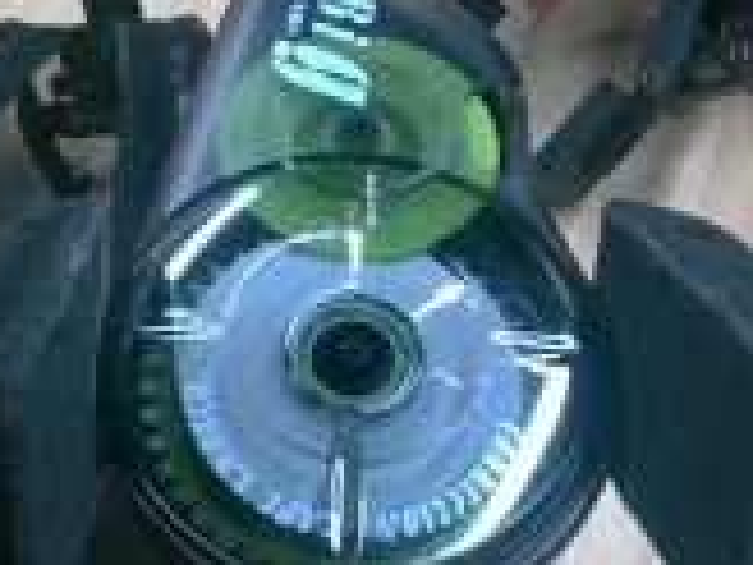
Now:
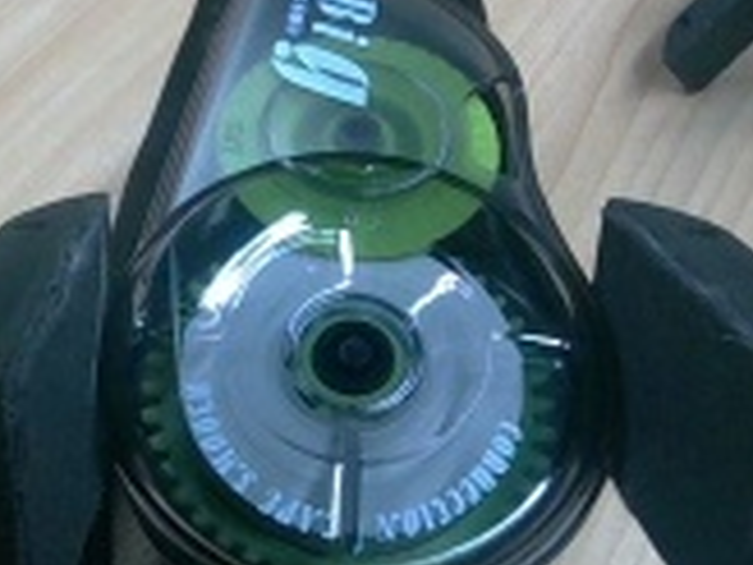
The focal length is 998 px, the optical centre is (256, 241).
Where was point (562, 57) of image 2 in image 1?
hidden
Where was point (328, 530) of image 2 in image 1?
moved
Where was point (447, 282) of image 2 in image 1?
moved
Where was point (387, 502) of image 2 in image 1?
moved
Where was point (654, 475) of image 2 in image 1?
on the gripper
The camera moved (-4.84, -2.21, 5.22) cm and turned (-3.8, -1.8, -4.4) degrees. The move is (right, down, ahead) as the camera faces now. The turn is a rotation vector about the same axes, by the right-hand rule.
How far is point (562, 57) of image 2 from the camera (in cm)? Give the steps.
Same point in image 1: hidden, so can't triangulate
Estimated depth: about 28.7 cm
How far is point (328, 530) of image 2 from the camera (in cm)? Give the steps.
Same point in image 1: it moved, so can't triangulate
Estimated depth: about 8.6 cm
